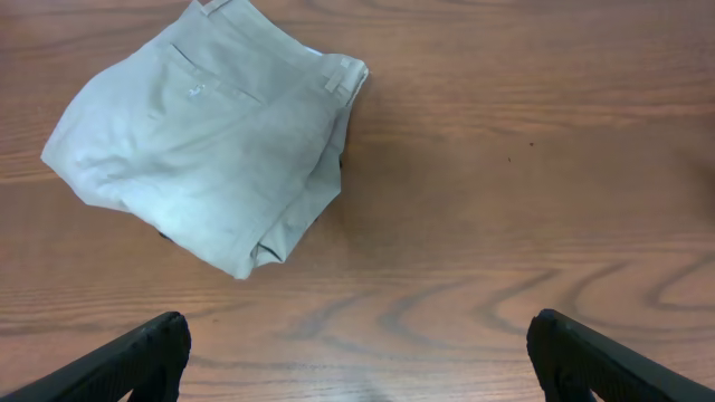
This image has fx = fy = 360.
> Depth estimate for the spot at pixel <418, 114>, please.
(a) 48.8 centimetres
(b) 11.8 centimetres
(c) 24.0 centimetres
(a)
> Depth estimate for the spot at pixel <485, 50>, please.
(a) 112.8 centimetres
(b) 247.1 centimetres
(c) 541.5 centimetres
(d) 51.5 centimetres
(d)
> Depth estimate for the spot at pixel <631, 36>, please.
(a) 34.4 centimetres
(b) 22.9 centimetres
(c) 51.6 centimetres
(d) 15.3 centimetres
(c)
> Depth estimate for the spot at pixel <639, 190>, please.
(a) 5.5 centimetres
(b) 45.1 centimetres
(c) 22.4 centimetres
(d) 11.1 centimetres
(b)
> Depth estimate for the spot at pixel <644, 18>, please.
(a) 92.5 centimetres
(b) 52.4 centimetres
(b)
